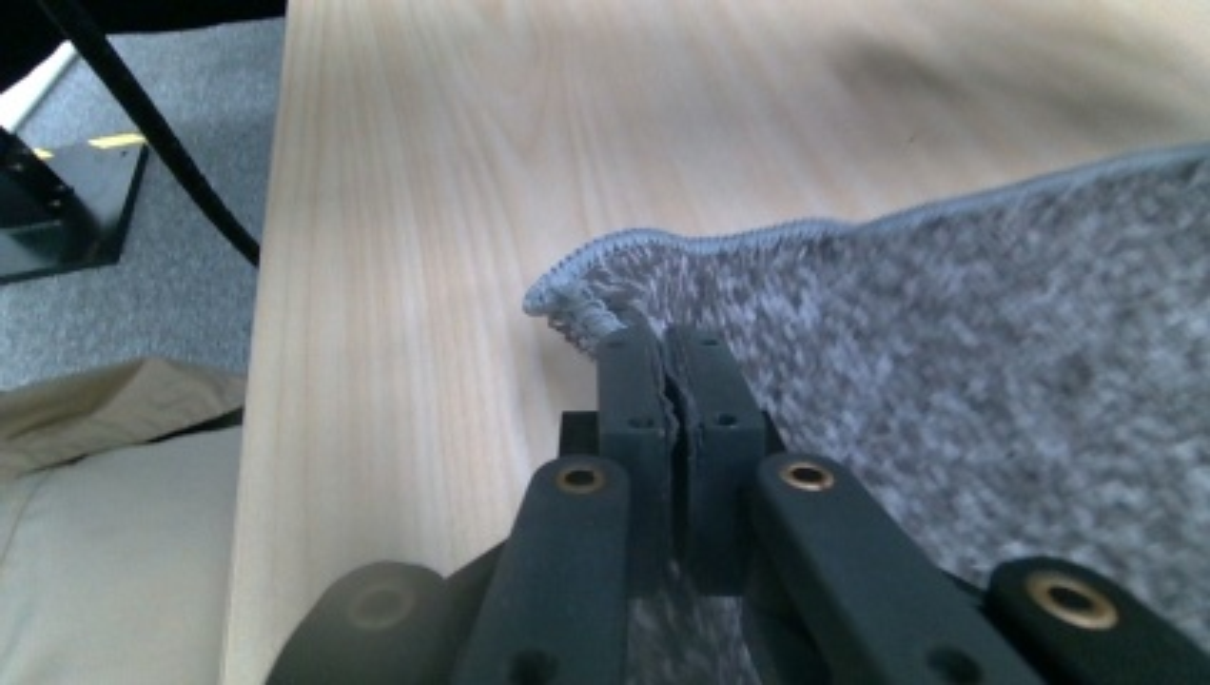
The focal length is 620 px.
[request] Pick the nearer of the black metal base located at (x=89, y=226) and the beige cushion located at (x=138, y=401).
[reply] The beige cushion
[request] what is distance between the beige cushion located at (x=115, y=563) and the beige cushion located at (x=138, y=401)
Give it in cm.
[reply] 9.7 cm
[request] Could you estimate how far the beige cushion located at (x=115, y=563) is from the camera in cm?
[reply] 17.3 cm
